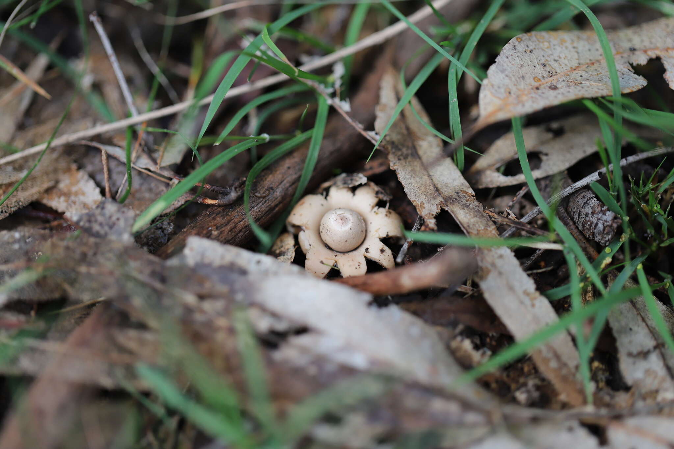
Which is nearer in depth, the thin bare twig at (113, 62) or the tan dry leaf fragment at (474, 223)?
tan dry leaf fragment
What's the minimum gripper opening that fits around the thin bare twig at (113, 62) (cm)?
0.2
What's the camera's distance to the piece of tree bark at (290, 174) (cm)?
14.6
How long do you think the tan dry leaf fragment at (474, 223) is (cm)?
9.2
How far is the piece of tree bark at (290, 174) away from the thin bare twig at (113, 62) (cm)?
7.2
